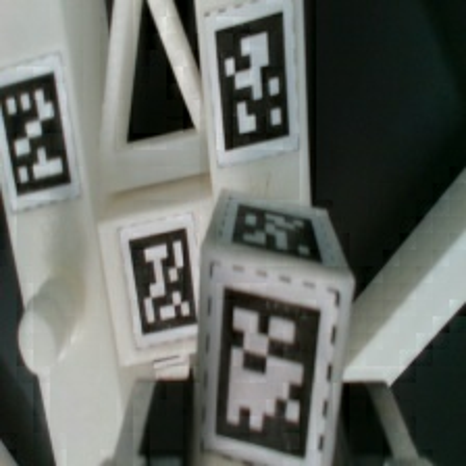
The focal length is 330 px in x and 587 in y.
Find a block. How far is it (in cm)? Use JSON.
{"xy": [252, 61], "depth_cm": 10.0}
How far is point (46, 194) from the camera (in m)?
0.11
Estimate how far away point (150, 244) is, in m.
0.11
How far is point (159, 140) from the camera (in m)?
0.12
